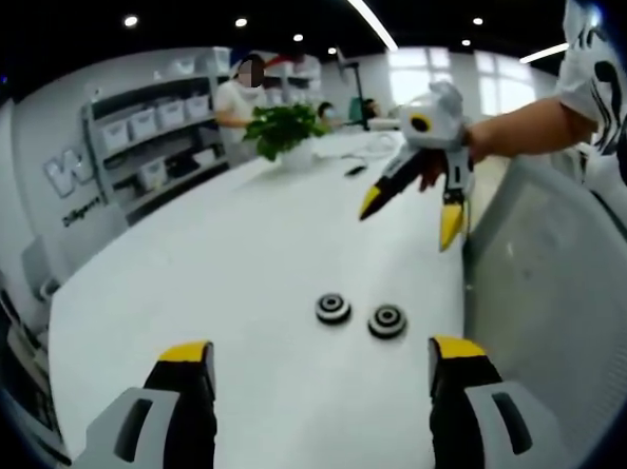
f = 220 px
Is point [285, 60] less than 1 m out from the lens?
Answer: No
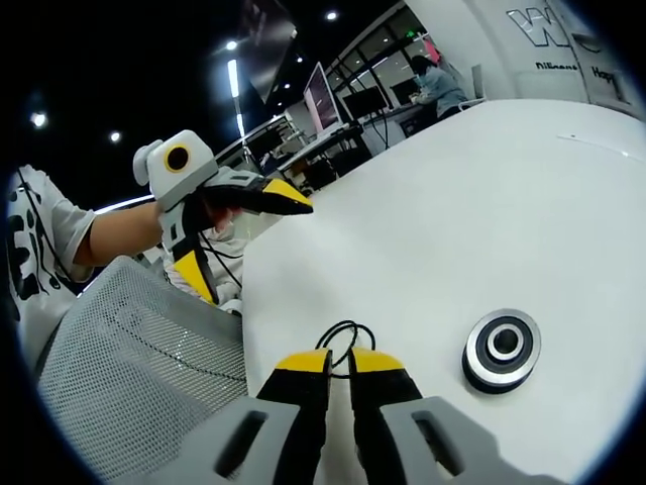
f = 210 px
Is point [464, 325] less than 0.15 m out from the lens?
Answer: Yes
